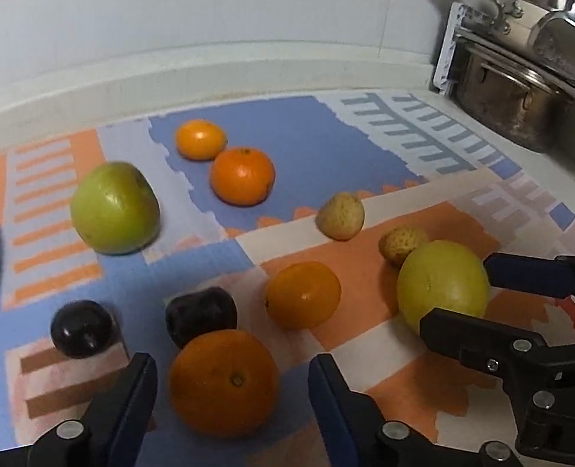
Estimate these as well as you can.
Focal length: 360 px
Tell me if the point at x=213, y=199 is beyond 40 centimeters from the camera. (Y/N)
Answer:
N
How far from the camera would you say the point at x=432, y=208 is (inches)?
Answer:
I'd say 10.5 inches.
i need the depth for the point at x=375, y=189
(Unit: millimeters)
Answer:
273 millimeters or so.
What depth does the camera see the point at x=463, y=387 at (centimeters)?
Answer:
Close to 15.4 centimeters.
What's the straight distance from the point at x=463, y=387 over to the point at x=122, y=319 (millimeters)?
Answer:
approx 172 millimeters
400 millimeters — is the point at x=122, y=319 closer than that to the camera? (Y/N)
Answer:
Y
